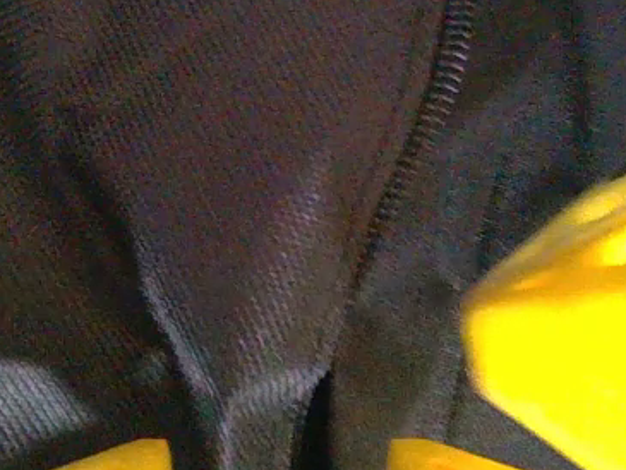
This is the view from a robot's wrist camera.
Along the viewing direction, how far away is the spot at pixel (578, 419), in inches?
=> about 3.6 in
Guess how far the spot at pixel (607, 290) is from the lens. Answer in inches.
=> about 3.3 in
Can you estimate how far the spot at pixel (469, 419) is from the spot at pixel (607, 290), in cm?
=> about 7.1 cm
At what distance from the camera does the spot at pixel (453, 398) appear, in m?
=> about 0.145 m
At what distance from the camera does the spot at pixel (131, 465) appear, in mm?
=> about 81 mm
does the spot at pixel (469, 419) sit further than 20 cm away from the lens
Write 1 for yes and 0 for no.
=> 0
